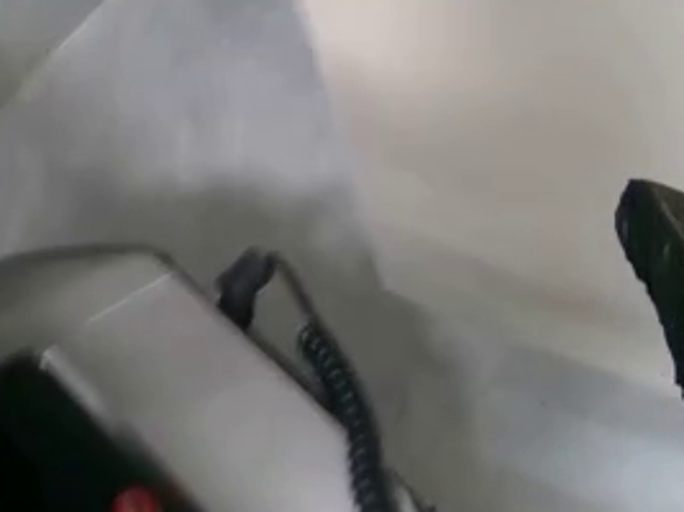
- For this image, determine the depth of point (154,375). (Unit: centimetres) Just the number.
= 60.8
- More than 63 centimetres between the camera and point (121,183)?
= Yes
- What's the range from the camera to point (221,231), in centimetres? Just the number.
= 79.3
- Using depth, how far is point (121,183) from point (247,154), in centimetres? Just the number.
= 13.8
